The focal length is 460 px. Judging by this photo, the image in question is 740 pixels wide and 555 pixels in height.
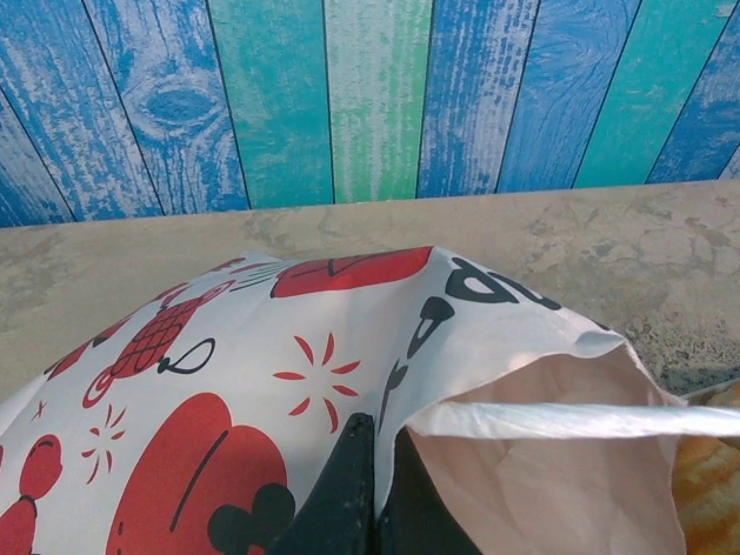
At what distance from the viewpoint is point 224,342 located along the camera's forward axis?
142mm

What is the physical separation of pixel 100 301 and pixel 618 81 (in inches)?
21.36

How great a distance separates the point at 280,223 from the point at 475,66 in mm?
247

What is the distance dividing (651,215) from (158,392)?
20.65 inches

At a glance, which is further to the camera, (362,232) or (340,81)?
(362,232)

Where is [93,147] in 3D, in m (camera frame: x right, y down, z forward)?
(-0.272, -0.128, 0.447)

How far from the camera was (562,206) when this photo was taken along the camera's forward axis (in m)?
0.505

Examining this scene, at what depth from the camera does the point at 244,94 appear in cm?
43.0

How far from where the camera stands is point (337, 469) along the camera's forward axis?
0.227 feet

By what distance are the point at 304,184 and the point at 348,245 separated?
97 mm

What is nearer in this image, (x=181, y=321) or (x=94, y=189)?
(x=181, y=321)

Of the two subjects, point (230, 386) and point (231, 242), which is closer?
point (230, 386)

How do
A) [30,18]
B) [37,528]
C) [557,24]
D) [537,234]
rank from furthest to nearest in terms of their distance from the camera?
[537,234]
[557,24]
[30,18]
[37,528]

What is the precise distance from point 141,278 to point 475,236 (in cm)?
32.8

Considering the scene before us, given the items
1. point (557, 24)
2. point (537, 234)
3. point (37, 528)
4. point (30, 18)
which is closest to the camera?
point (37, 528)

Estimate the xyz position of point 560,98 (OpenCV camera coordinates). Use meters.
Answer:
(0.195, -0.184, 0.466)

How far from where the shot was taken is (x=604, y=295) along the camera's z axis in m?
0.418

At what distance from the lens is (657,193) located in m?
0.523

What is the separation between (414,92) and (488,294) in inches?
15.24

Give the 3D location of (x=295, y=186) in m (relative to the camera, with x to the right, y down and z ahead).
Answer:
(-0.081, -0.100, 0.505)

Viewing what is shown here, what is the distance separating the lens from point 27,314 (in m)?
0.399

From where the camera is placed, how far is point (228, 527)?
109 mm

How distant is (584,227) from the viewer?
482 millimetres
